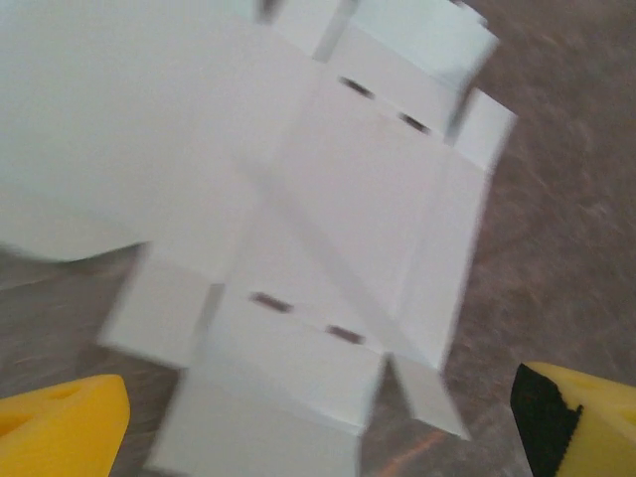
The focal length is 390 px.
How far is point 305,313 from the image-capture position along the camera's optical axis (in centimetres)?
20.9

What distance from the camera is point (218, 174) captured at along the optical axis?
20.5cm

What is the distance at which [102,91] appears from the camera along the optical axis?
0.192 metres

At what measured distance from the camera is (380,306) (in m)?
0.226

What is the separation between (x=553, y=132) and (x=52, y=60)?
1.119 ft

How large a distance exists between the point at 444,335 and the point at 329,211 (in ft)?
0.341

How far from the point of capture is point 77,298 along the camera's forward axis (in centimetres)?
17.2

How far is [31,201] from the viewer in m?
0.172

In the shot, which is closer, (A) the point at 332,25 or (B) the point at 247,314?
(B) the point at 247,314

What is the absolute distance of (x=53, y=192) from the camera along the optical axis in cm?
17.6

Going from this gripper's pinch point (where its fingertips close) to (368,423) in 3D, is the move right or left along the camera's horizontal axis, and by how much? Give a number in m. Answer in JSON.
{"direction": "right", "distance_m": 0.028}

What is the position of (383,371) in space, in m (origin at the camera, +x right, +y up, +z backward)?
(0.039, -0.074, -0.219)

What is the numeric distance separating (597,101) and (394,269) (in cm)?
26.7

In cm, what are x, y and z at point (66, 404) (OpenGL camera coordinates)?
(-4.8, -3.2, -7.5)

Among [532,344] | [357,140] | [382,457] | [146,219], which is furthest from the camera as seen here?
[532,344]

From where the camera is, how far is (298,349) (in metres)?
0.204

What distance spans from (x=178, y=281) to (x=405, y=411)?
0.471 ft

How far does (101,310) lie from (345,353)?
4.83 inches

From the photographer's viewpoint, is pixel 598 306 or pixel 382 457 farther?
pixel 598 306

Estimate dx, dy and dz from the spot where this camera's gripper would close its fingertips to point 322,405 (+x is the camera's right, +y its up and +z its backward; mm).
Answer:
(4, -52, -109)

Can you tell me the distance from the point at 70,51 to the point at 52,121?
0.038 metres

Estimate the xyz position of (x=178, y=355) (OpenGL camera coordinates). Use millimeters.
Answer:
(-63, -54, -183)

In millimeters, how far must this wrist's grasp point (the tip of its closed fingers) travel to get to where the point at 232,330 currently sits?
109

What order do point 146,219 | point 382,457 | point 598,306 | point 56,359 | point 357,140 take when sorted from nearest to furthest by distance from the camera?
point 56,359, point 146,219, point 382,457, point 357,140, point 598,306

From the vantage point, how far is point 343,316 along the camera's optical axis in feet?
0.709

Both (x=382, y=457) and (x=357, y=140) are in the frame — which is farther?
(x=357, y=140)

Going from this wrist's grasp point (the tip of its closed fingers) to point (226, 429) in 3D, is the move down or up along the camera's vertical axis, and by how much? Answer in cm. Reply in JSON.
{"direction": "down", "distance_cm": 5.5}
